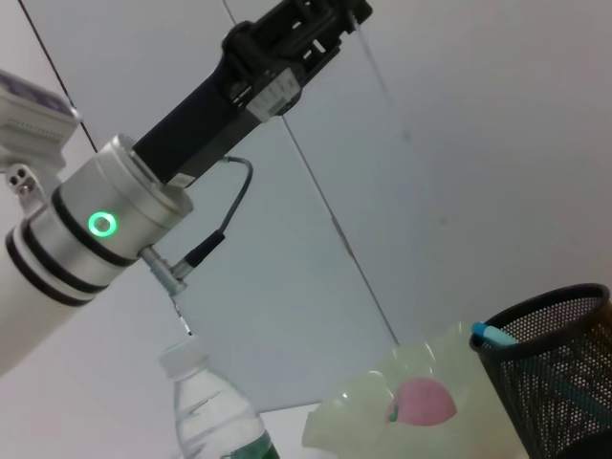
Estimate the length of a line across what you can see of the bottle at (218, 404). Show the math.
Physical size ≈ 5.0 cm
Opposite edges: (176, 425), (242, 394)
Apparent size = √((242 − 176)² + (425 − 394)²) = 73 px
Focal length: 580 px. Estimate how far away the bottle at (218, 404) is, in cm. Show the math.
Distance from the camera = focal length × physical size / apparent size = 580 × 5.0 / 73 = 39.7 cm
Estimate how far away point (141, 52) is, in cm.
77.0
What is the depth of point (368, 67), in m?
0.556
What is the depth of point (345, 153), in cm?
60.8
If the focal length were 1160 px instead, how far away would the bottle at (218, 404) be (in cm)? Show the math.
Distance from the camera = focal length × physical size / apparent size = 1160 × 5.0 / 73 = 79.5 cm
